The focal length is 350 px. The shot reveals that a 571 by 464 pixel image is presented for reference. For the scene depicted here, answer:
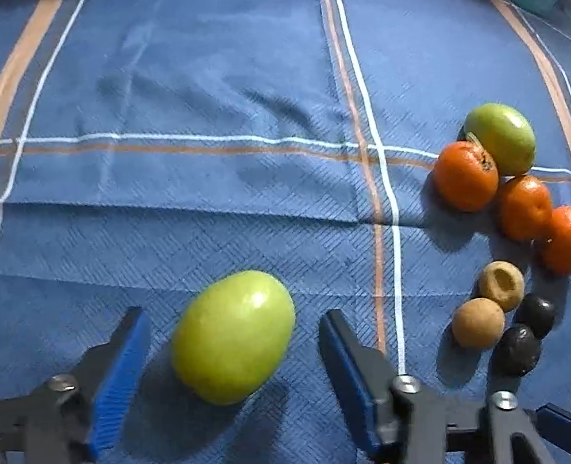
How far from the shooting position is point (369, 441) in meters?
0.067

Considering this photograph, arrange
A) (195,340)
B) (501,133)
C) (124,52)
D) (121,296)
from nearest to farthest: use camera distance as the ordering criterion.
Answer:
(195,340) < (121,296) < (501,133) < (124,52)

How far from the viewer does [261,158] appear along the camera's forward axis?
0.167m

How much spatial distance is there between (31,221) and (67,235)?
2.4 centimetres

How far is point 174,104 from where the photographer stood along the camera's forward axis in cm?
17.1

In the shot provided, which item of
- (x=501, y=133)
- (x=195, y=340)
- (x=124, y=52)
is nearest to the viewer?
(x=195, y=340)

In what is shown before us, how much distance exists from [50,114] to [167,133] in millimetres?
76

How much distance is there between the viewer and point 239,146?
0.549 feet

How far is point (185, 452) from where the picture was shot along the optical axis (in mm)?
119

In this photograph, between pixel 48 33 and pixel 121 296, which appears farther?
pixel 48 33

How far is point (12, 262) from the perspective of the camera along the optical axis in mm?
132

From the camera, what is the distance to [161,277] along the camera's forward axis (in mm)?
142

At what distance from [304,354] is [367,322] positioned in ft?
0.102

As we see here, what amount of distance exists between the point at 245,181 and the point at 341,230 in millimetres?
50

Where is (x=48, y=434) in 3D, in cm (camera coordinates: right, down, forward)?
(-4.5, 4.2, 5.0)

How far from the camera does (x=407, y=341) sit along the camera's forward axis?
0.148 m

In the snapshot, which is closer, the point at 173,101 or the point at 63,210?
the point at 63,210

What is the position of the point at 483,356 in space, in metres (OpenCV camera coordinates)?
(0.102, 0.062, 0.150)

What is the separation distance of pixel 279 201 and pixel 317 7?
15.8 centimetres

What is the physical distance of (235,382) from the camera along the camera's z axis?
10.5 centimetres

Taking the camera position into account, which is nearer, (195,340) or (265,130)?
(195,340)

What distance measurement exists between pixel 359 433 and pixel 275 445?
0.219ft

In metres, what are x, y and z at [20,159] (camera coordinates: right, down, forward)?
(-0.142, -0.039, 0.149)
